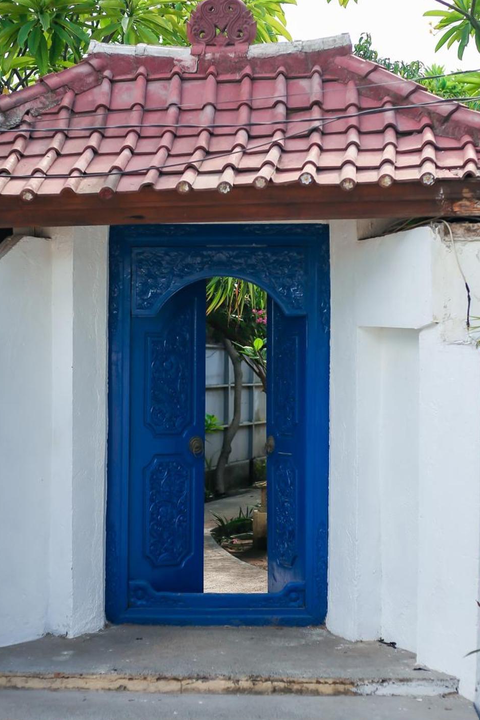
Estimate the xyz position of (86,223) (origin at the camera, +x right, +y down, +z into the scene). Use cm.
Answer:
(-90, -80, 562)

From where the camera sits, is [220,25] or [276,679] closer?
[276,679]

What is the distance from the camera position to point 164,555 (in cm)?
651

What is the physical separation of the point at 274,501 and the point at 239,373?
7478 mm

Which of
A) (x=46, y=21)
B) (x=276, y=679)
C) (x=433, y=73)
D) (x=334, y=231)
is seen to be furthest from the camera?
(x=433, y=73)

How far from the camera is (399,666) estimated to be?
5.43 m

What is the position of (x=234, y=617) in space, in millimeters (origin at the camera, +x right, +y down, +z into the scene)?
(-34, 1680, 6250)

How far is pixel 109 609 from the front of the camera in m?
6.31

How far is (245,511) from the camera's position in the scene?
514 inches

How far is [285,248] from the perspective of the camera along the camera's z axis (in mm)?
6247

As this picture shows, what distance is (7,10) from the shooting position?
26.5 feet

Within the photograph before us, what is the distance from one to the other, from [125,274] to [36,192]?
116 centimetres

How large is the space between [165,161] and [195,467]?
2236mm

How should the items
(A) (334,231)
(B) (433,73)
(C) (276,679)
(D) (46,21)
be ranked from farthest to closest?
(B) (433,73) > (D) (46,21) > (A) (334,231) > (C) (276,679)

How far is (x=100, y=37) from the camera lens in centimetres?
844

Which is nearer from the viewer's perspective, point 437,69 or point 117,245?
point 117,245

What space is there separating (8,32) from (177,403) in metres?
3.79

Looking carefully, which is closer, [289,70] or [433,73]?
[289,70]

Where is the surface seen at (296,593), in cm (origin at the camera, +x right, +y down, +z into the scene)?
(37, 153, 629)

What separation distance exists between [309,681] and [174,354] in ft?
7.95

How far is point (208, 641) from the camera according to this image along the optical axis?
5.90 m

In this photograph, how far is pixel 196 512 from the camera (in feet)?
21.9

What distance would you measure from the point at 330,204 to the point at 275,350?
1.66m
